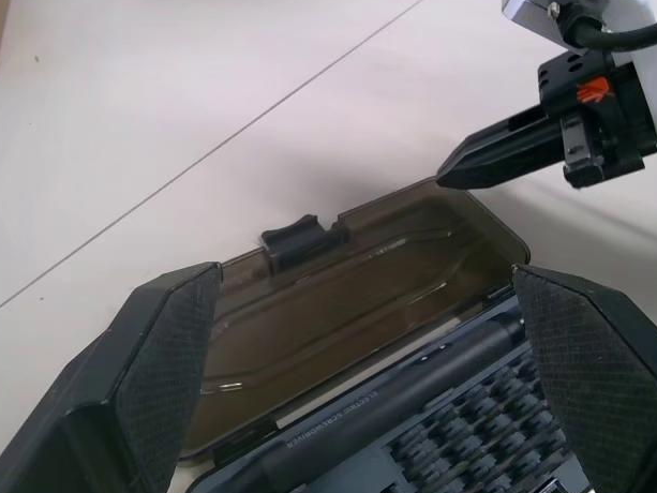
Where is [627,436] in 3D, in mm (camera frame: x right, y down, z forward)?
(46, 29, 64)

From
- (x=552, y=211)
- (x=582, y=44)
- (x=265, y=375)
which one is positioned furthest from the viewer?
(x=552, y=211)

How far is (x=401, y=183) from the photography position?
0.890 ft

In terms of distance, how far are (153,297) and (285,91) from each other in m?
0.297

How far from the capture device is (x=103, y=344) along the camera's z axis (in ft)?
0.209

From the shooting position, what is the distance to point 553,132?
190mm

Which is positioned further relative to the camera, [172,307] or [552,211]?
[552,211]

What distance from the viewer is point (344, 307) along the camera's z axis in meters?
0.212

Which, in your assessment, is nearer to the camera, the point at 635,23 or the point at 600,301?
the point at 600,301

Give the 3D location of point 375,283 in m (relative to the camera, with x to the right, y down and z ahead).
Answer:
(0.024, 0.020, 0.221)

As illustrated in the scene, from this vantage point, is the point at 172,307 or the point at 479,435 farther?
the point at 479,435

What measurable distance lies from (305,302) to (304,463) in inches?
2.97

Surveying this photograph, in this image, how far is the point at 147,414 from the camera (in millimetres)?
63

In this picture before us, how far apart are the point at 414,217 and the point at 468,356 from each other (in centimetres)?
8.9

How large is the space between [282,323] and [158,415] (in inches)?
5.51

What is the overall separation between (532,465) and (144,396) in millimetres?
160

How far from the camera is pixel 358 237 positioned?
0.779ft

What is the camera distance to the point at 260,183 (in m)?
0.271

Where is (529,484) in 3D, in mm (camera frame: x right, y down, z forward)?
(77, 91, 159)

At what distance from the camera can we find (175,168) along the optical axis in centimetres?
28.0

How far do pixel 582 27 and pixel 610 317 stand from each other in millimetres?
130

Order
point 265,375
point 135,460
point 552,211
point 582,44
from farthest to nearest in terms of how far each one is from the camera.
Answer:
point 552,211
point 265,375
point 582,44
point 135,460

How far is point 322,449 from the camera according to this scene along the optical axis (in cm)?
16.4
